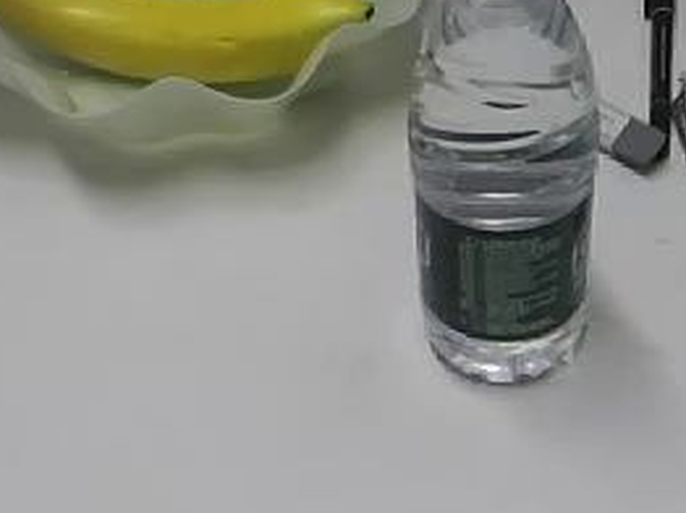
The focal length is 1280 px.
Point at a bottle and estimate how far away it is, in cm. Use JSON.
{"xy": [504, 121], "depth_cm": 36.9}
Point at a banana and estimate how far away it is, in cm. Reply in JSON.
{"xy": [218, 40], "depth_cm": 53.7}
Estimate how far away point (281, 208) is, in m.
0.519
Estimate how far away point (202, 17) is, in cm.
54.3
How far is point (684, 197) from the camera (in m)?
0.511
